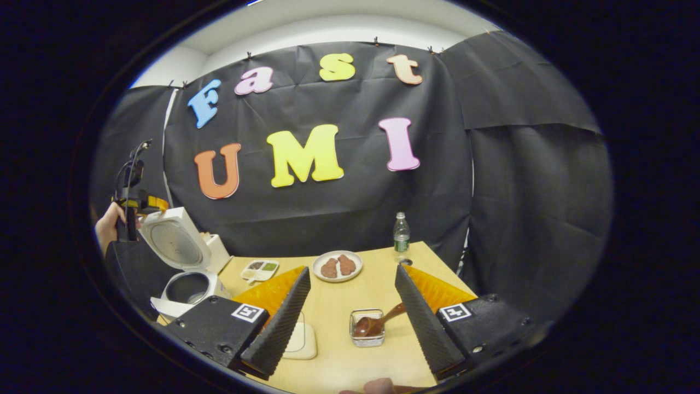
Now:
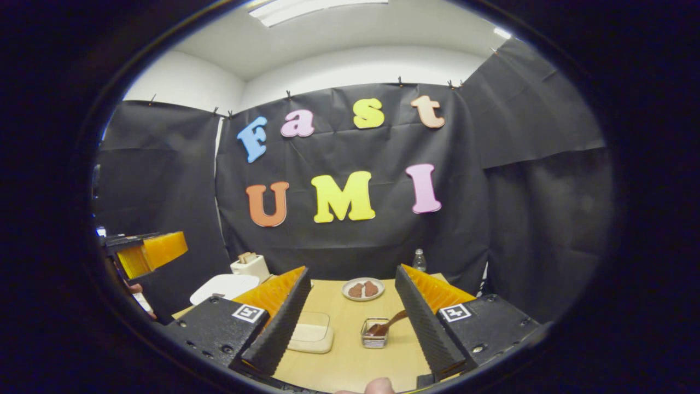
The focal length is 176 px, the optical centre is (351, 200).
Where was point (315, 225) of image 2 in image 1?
[273, 190]
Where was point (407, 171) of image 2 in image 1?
[380, 124]
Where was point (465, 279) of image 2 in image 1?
[446, 248]
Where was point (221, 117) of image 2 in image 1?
[175, 89]
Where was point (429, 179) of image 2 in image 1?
[405, 133]
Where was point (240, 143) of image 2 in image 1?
[190, 109]
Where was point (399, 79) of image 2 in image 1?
[375, 39]
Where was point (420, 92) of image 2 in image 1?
[398, 51]
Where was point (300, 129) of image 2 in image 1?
[257, 85]
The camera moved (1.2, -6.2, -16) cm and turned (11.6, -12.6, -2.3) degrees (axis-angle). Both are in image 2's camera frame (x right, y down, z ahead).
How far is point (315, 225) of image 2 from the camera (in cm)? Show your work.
Match in image 1: (273, 190)
Lens distortion: small
With the camera's turn undone = (273, 190) rotated by (-11.6, 12.6, 2.3) degrees = (315, 223)
Disparity in y = 223 - 225 = -2 px, too small to triangulate
Depth by eye: about 102.9 cm
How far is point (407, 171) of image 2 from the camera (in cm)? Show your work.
Match in image 1: (380, 124)
Lens distortion: too large to triangulate
Depth by eye: about 99.5 cm
